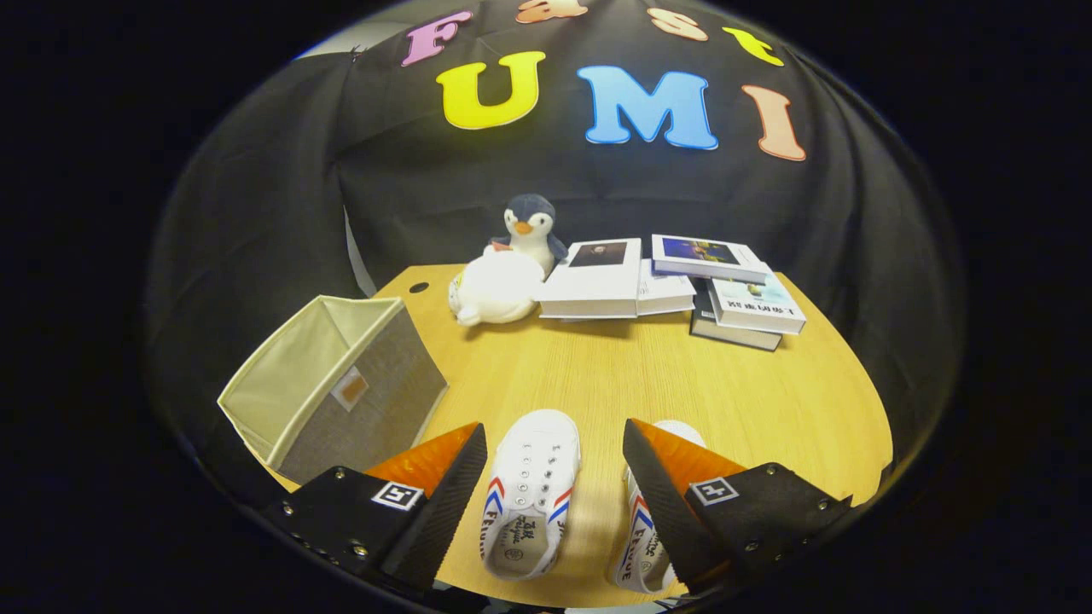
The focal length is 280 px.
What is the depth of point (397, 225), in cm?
80.5
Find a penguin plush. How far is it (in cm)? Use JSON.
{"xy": [529, 214], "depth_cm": 50.6}
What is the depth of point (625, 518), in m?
0.21
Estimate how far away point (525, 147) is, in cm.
62.1
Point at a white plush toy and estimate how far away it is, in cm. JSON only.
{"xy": [495, 286], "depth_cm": 46.1}
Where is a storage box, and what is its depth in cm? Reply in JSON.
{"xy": [328, 402], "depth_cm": 17.0}
